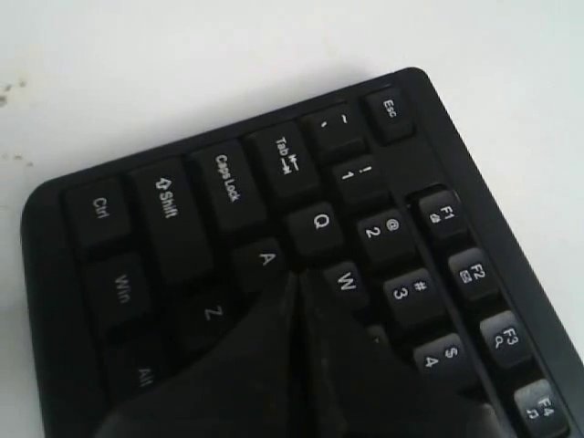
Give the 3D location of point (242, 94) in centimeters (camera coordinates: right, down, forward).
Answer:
(-1.8, -4.0, 17.0)

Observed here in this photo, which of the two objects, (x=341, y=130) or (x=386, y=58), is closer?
(x=341, y=130)

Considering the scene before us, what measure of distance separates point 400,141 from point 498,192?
0.047 metres

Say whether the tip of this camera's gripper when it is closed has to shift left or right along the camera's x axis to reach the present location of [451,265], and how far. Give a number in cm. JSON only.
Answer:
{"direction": "right", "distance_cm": 4.5}

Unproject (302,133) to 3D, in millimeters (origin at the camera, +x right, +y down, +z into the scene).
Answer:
(4, -21, 144)

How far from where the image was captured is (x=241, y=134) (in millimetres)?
146

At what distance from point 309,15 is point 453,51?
0.059 metres

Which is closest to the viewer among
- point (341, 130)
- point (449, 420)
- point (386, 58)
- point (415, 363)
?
point (449, 420)

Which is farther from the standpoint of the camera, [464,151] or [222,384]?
[464,151]

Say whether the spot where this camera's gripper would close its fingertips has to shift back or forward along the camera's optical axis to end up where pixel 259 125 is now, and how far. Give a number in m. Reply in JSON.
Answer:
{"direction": "forward", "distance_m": 0.027}

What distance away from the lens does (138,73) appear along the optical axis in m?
0.169

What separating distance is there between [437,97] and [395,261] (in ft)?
0.196

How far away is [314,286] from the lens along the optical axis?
103mm

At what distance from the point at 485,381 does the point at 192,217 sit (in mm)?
93

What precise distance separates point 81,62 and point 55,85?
0.51 inches

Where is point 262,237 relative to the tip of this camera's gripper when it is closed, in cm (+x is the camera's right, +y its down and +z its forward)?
(-1.0, -2.3, 1.2)

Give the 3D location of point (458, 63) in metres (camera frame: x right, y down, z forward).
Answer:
(0.066, -0.054, 0.180)

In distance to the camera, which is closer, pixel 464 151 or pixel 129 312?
pixel 129 312

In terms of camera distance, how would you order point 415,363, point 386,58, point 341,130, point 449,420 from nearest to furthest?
point 449,420
point 415,363
point 341,130
point 386,58

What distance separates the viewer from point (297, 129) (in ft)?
0.471

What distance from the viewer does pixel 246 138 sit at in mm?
143

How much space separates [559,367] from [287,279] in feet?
0.269

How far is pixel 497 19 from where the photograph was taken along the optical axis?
0.187 metres

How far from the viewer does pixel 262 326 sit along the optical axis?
85 mm

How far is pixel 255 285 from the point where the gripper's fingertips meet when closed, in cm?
1.7

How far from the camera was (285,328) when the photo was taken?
8.5cm

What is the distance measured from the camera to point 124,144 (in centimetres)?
16.0
